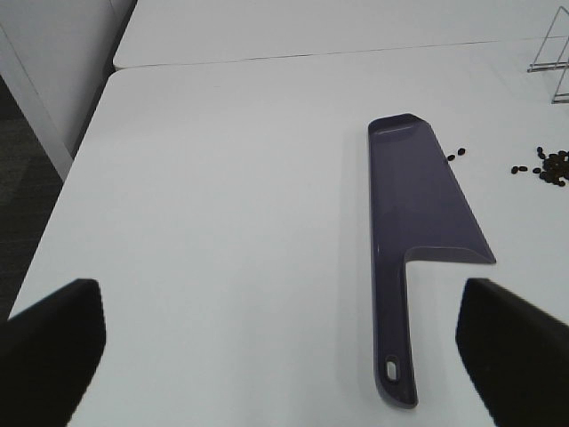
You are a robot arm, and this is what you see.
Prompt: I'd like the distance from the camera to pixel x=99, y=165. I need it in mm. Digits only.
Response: 539

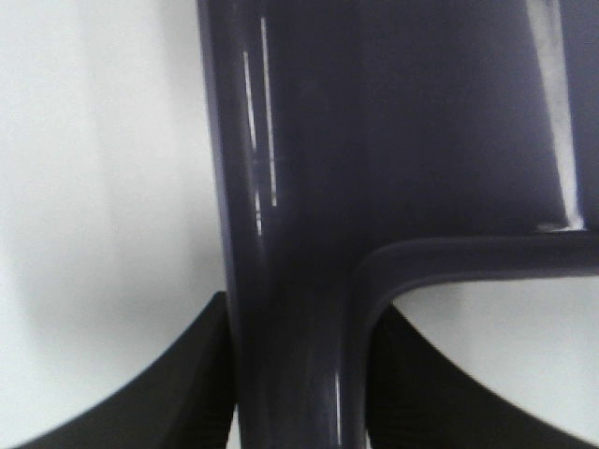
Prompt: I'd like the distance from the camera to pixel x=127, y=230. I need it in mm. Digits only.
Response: 131

